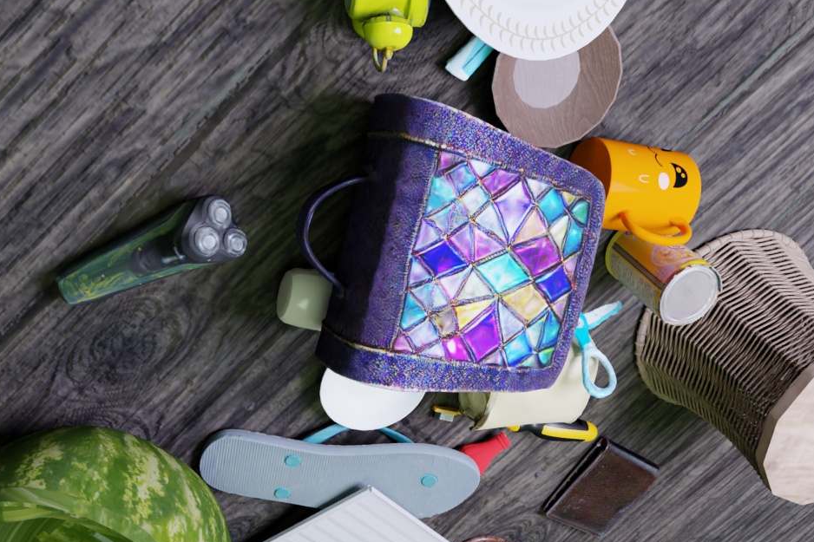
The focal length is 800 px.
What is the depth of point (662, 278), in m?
0.72
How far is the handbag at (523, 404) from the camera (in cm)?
78.5
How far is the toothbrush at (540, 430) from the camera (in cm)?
84.5
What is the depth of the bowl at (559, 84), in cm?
66.1
